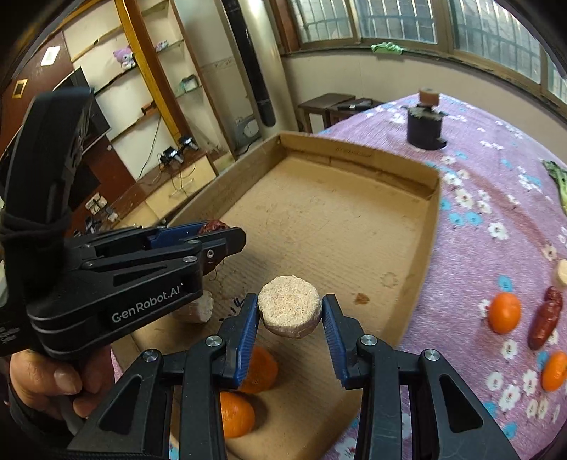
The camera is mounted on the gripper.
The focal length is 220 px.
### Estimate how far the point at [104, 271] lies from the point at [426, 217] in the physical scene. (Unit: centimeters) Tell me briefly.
~24.9 cm

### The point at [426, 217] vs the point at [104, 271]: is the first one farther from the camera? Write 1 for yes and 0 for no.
1

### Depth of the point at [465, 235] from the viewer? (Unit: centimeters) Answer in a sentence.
The camera is 16.3 cm from the point at [465, 235].

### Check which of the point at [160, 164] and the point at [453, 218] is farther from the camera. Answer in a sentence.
That would be the point at [160, 164].

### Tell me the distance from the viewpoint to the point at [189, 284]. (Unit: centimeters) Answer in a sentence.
The point at [189, 284] sits about 8.8 cm away.

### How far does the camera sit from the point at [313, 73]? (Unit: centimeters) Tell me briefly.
Depth: 137.0 cm.

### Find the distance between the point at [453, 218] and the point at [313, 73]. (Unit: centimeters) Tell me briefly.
Straight line: 180.8 cm.

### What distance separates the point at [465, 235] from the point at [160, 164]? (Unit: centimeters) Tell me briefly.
Approximately 208.1 cm.

